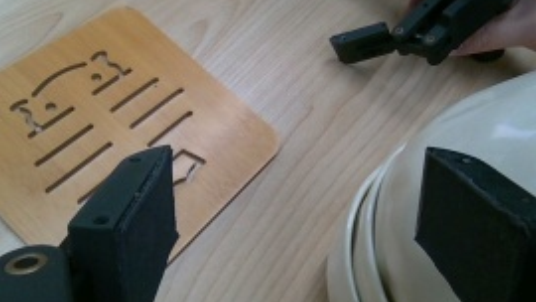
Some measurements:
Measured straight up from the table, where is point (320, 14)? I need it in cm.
0.0
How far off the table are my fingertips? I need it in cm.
12.3
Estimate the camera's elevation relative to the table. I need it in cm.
22.1
